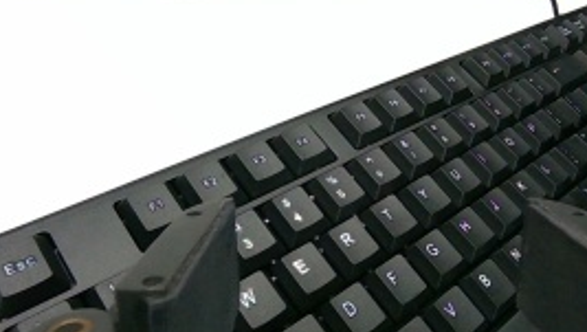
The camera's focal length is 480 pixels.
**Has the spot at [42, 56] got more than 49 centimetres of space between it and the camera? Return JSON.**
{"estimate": false}

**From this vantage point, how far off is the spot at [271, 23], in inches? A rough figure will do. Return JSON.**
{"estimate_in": 10}

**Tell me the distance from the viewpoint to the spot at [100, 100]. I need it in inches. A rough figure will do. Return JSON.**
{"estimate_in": 8}

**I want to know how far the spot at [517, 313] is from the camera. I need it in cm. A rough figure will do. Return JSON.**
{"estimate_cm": 15}

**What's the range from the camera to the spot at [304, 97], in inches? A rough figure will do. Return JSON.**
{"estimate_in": 9}

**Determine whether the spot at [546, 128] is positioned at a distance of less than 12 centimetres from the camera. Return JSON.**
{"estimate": false}

